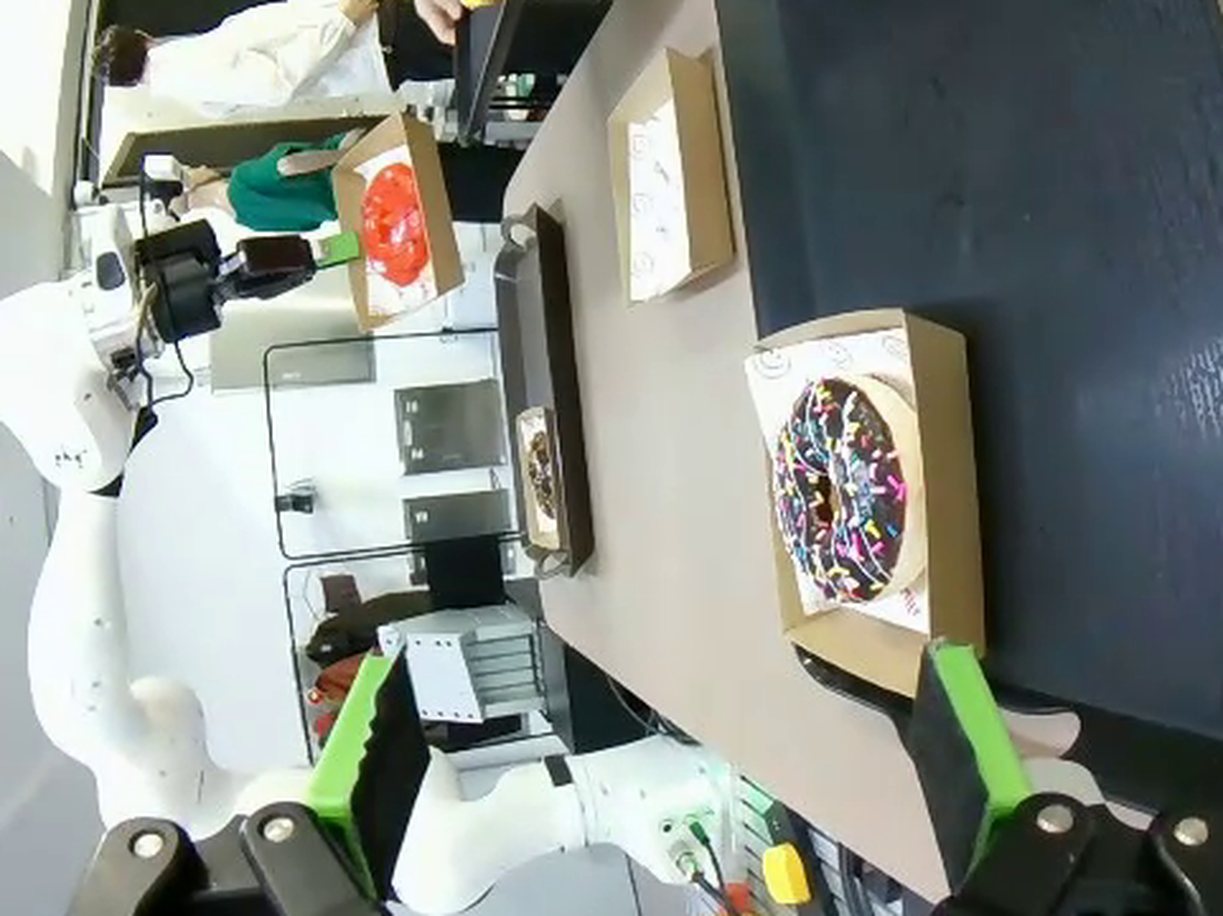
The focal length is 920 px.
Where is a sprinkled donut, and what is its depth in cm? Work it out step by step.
Position in the image: (850, 507)
Endpoints: (839, 379), (856, 602)
Apparent size = √((856 - 839)² + (602 - 379)²) = 224 px
Physical size ≈ 8.9 cm
Distance from the camera = focal length · physical size / apparent size = 920 · 8.9 / 224 = 36.6 cm
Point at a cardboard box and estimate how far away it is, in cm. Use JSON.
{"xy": [878, 650], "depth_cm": 34.8}
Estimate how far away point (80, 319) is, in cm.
63.0
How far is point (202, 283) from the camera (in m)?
0.659
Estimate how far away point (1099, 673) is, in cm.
27.3
